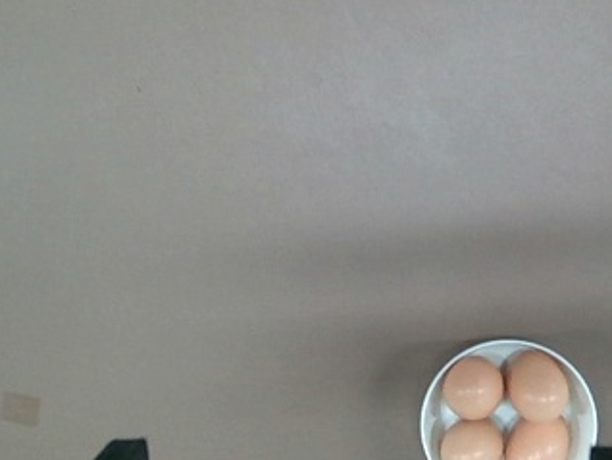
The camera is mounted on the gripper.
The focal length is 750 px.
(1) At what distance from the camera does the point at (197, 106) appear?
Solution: Maybe 56.3 cm.
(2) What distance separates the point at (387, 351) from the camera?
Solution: Around 55.5 cm.
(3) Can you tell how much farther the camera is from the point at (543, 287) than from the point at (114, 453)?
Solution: Depth difference is 37.6 cm.
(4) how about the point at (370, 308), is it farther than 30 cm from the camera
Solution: Yep.
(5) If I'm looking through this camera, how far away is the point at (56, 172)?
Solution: 59.1 cm.
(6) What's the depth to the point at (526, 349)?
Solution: The depth is 51.4 cm.
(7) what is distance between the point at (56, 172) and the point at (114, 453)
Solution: Just about 47.2 cm.
